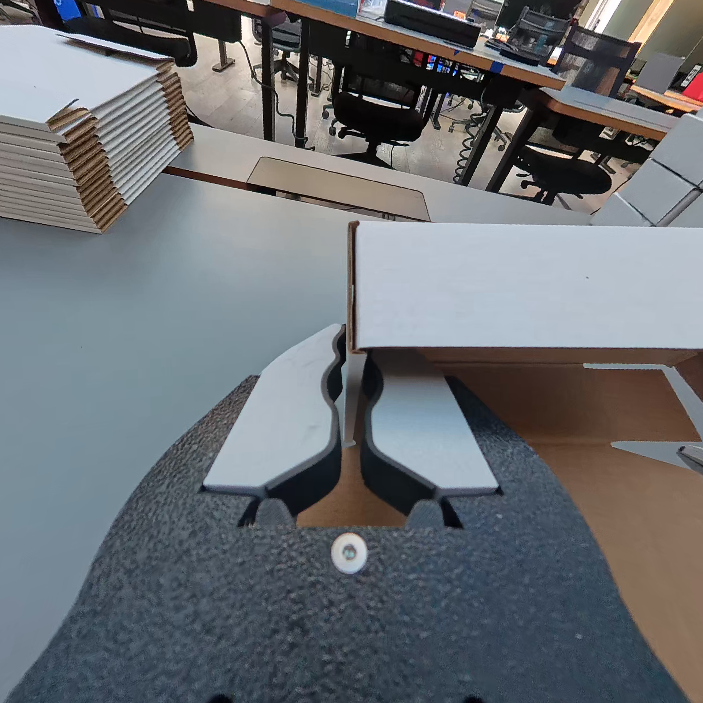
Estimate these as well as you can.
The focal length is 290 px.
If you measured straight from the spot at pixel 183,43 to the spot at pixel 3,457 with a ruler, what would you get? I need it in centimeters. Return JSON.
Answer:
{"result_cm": 244.1}
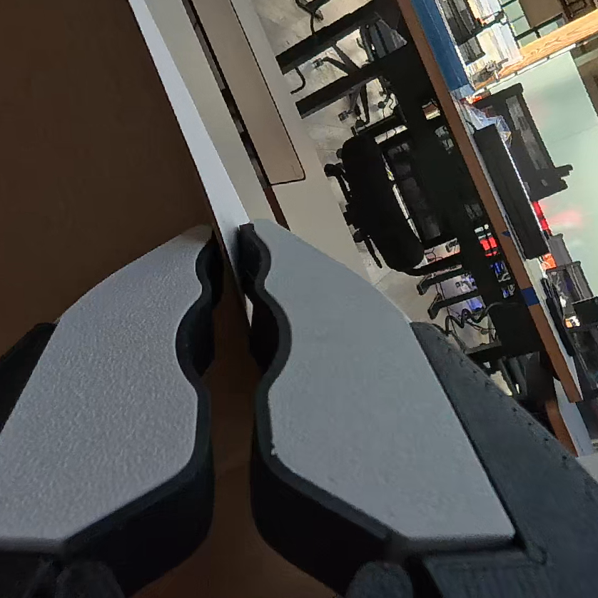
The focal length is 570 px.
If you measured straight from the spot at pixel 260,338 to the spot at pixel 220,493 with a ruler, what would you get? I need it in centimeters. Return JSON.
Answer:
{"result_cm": 5.7}
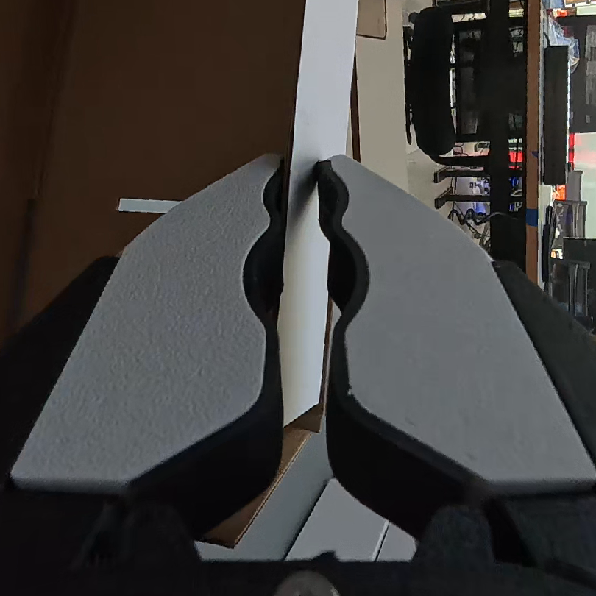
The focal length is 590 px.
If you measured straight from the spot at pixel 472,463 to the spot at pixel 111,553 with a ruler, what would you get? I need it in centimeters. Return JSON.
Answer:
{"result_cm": 3.9}
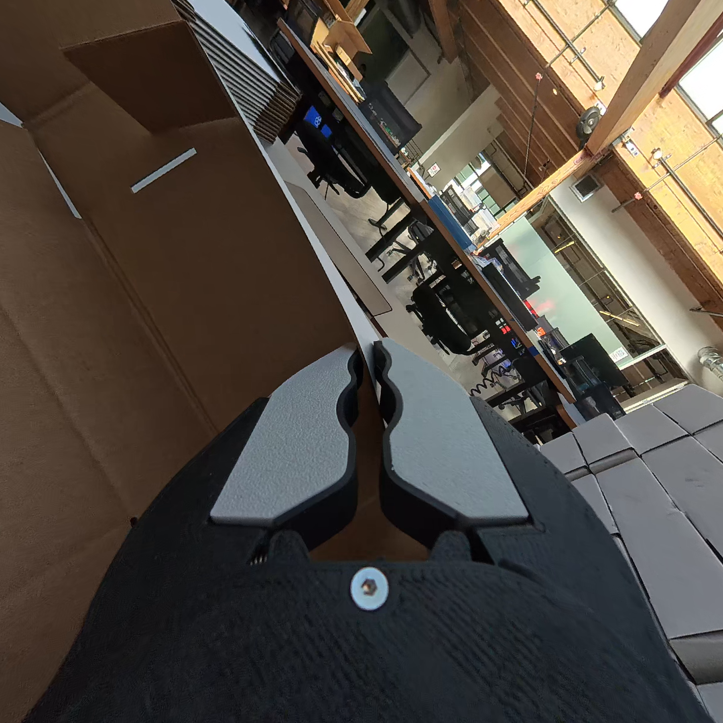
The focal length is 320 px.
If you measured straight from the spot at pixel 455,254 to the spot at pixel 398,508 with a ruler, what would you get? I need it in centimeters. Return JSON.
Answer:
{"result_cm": 170.7}
